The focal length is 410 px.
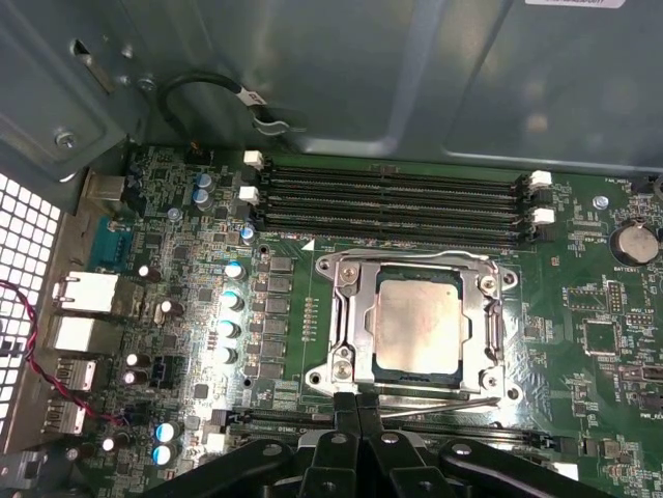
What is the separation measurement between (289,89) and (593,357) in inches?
7.58

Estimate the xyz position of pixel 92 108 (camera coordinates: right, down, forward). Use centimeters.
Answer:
(-9.0, -5.5, 15.5)

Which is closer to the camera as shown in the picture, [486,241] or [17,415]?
[17,415]

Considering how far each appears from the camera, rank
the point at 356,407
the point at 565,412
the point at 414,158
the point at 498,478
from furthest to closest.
the point at 414,158 > the point at 565,412 > the point at 356,407 > the point at 498,478

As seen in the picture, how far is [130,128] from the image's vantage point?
17.9cm

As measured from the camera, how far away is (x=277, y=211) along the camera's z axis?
215 mm

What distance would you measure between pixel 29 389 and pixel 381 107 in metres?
0.192

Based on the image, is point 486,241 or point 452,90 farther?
point 486,241

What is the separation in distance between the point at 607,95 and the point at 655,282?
0.341ft

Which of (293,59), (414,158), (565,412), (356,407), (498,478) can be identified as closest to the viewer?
(498,478)

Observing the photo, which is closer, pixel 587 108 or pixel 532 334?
pixel 587 108

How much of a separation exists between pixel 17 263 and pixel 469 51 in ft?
0.622

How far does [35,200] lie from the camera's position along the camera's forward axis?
0.164 m

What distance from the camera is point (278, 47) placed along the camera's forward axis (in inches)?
6.27

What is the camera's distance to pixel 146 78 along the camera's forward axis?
0.175 m

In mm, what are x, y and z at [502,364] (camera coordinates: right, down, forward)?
(82, 52, 192)

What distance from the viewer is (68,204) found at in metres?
0.184

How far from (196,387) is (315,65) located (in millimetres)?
153

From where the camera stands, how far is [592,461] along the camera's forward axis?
0.186m

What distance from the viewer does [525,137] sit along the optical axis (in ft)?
0.660

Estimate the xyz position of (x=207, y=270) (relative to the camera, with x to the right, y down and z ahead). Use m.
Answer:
(-0.062, 0.008, 0.210)

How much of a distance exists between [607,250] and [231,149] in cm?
20.9

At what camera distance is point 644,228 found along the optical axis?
21.0 cm
